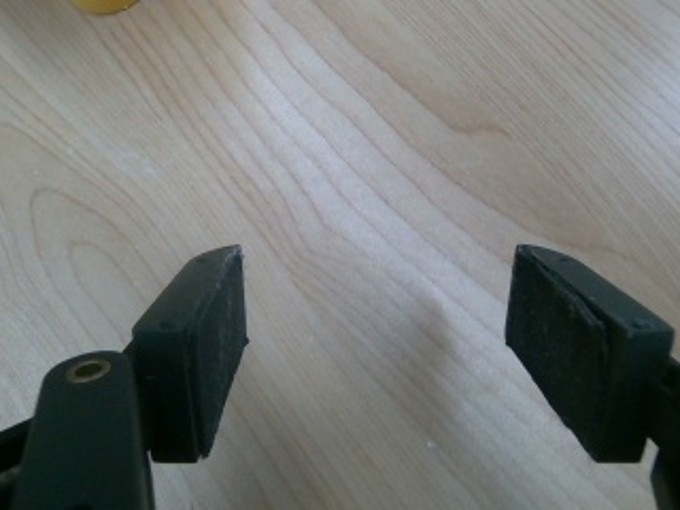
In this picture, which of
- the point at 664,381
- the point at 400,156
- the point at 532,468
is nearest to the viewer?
the point at 664,381

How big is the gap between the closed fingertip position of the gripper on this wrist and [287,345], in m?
0.04

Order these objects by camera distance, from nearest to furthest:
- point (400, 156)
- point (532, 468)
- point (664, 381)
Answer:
point (664, 381) → point (532, 468) → point (400, 156)

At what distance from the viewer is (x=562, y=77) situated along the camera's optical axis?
0.515 ft

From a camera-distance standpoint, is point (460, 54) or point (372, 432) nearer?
point (372, 432)

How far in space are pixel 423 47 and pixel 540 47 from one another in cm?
4.1

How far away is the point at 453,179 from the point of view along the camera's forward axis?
0.484 feet

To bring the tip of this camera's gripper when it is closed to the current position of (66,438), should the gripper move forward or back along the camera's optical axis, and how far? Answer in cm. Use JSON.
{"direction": "back", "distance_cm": 5.8}

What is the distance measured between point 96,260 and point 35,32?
3.37 inches

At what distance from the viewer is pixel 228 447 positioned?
0.13m

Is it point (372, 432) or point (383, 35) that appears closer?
point (372, 432)

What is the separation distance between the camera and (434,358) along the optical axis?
135mm

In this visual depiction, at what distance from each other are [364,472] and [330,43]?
137mm

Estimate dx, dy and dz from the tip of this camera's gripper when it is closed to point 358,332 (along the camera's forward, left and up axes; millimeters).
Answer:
(23, 4, -16)

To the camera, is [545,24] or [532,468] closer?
[532,468]

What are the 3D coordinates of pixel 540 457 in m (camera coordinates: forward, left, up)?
(0.129, -0.056, -0.057)

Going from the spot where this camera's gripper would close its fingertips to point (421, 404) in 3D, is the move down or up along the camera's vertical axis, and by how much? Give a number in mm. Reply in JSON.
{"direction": "down", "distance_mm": 36}

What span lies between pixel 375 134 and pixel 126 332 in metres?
0.10

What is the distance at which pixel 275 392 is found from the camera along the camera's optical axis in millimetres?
132

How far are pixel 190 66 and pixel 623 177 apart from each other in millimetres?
148

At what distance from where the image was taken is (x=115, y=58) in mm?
156

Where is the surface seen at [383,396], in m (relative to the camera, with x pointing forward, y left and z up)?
(0.132, -0.012, -0.040)

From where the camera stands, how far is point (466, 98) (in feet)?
0.51

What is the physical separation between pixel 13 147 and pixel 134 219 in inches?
1.88

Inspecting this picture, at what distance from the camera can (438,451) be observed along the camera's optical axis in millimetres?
129

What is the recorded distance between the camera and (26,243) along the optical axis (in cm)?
14.0

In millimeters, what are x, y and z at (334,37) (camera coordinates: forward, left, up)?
(159, 2, 75)
